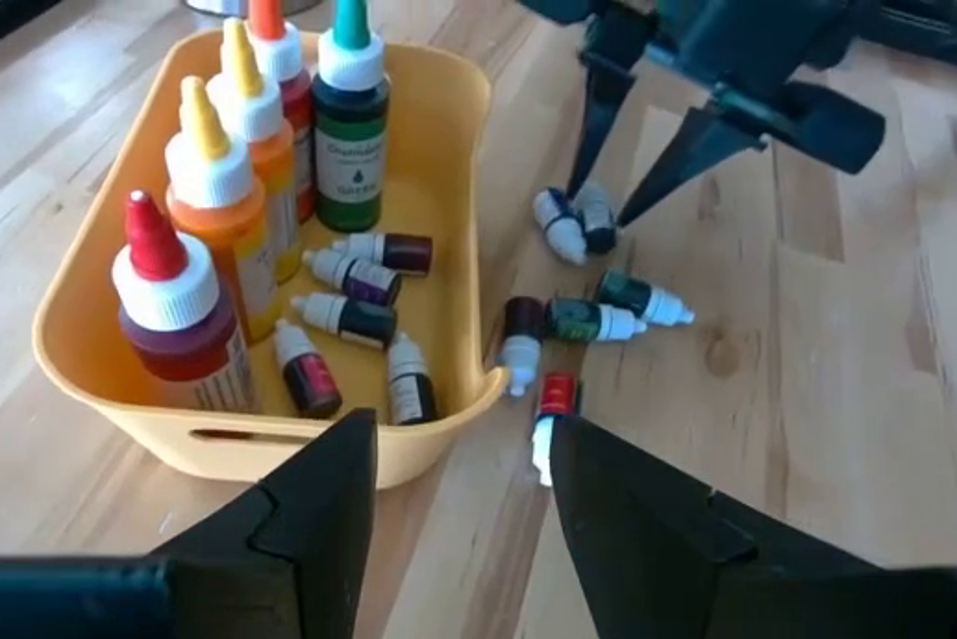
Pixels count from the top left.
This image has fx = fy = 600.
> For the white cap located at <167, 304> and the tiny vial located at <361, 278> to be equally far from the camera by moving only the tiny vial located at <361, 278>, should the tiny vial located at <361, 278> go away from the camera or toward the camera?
toward the camera
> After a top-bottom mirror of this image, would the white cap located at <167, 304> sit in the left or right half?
left
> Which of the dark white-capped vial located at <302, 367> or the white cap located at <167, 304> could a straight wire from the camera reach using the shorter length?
the white cap
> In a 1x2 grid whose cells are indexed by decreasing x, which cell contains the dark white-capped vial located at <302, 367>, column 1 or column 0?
column 1
